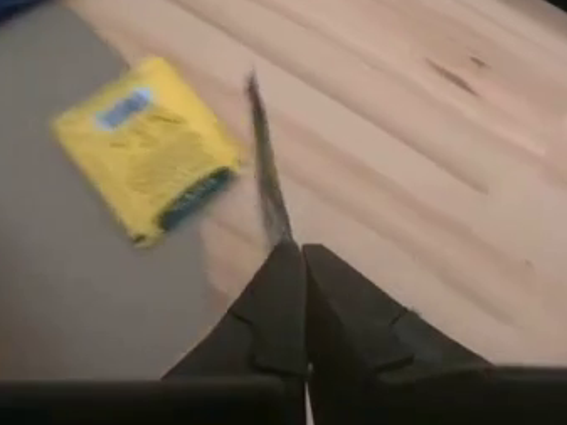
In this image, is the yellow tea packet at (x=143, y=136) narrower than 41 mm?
Nope

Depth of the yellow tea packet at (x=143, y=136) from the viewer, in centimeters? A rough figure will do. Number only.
26

